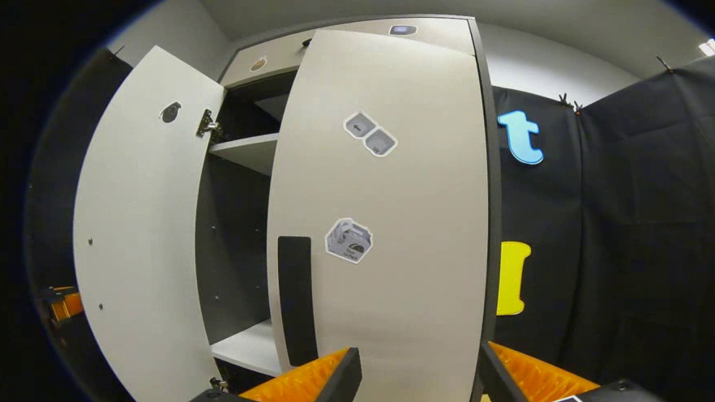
Which one is more distant from the lens: the spot at (433,396) or the spot at (541,101)?
the spot at (541,101)
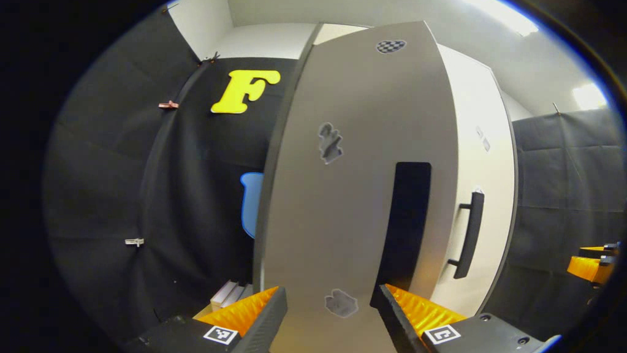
Which one is more distant from the lens: the spot at (182,206) or the spot at (241,328)?
the spot at (182,206)
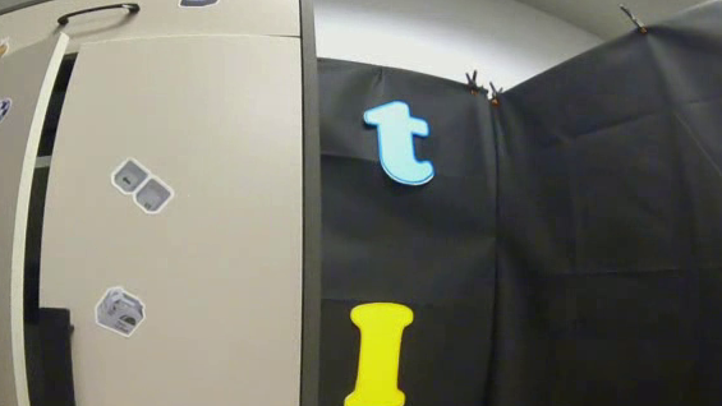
Which one is more distant from the lens: the spot at (413,192) or the spot at (322,1)?
the spot at (322,1)
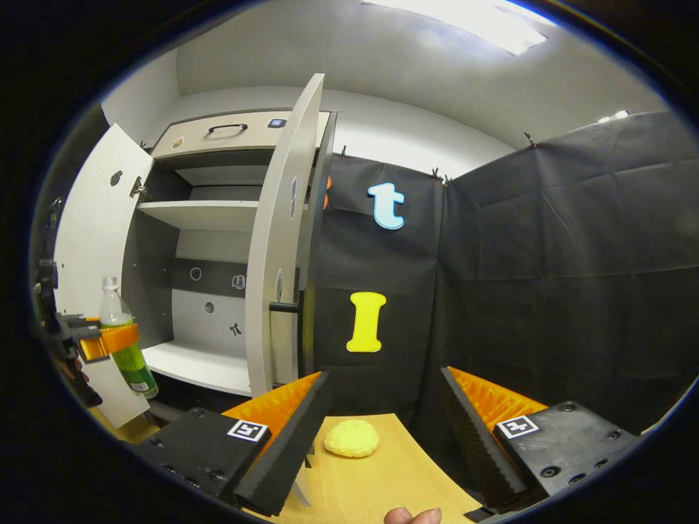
Which one is more distant from the lens: the spot at (516,412) or the spot at (240,392)?
the spot at (240,392)
